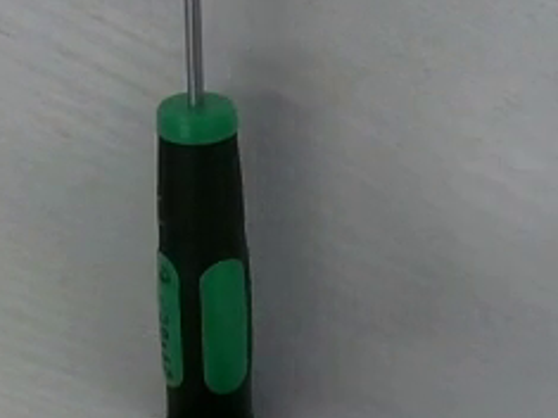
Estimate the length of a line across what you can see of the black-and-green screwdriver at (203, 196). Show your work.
Physical size: about 1.1 cm
Endpoints: (159, 198), (239, 196)
Size in the image = sqrt((239 - 159)^2 + (198 - 196)^2) = 80 px
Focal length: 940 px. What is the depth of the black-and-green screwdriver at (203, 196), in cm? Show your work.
Depth = focal length * physical size / size in the image = 940 * 1.1 / 80 = 12.9 cm
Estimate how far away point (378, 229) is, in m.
0.14
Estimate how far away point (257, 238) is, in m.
0.14
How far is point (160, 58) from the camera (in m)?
0.13
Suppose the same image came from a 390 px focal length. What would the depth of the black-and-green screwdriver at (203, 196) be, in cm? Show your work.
Depth = focal length * physical size / size in the image = 390 * 1.1 / 80 = 5.4 cm
